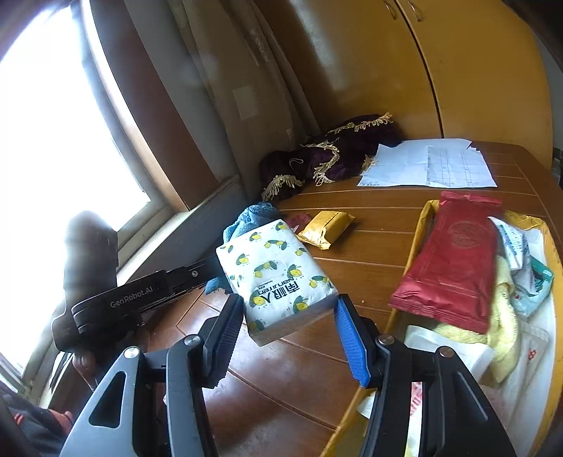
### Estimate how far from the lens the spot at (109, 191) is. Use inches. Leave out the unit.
15.2

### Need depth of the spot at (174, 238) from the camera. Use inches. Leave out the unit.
15.9

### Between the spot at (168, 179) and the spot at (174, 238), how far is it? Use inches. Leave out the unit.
5.1

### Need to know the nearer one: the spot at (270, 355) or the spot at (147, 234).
spot at (270, 355)

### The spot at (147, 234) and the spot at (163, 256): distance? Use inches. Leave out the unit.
4.6

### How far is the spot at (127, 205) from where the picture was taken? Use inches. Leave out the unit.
16.7

